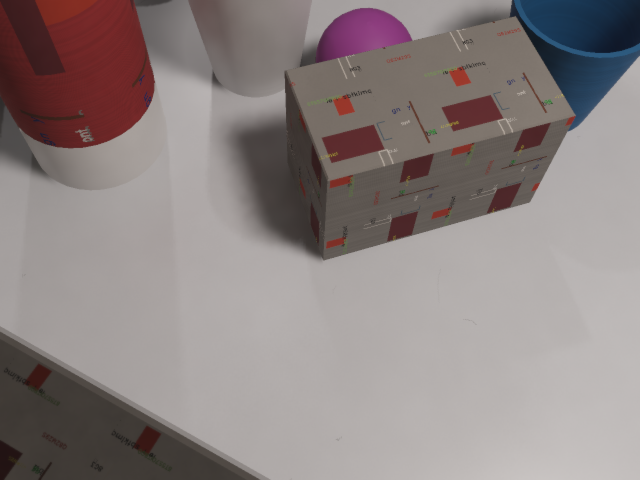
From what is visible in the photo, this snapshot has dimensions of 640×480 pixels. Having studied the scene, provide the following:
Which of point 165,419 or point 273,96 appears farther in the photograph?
point 273,96

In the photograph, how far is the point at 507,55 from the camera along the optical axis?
0.353m

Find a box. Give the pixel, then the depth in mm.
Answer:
[421,134], 329 mm

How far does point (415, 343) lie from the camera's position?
1.201ft

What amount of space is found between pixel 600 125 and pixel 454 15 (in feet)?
0.384

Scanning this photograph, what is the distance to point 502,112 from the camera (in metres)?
0.336

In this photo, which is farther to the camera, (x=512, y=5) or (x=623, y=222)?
(x=623, y=222)

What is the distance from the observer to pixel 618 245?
1.295 ft

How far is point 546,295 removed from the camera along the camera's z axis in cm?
38.0

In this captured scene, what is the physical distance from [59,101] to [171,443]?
955mm

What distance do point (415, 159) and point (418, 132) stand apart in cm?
1.4

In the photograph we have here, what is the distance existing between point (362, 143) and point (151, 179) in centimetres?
14.0

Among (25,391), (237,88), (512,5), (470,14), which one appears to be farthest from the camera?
(25,391)

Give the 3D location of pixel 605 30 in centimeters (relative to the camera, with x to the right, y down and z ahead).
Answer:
(16.1, -11.8, 41.2)

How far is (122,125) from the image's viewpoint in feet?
1.212

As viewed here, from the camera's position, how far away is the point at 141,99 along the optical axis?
0.371 meters

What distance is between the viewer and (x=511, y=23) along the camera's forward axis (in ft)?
1.189

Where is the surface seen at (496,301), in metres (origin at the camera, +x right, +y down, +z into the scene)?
(0.091, 0.032, 0.378)
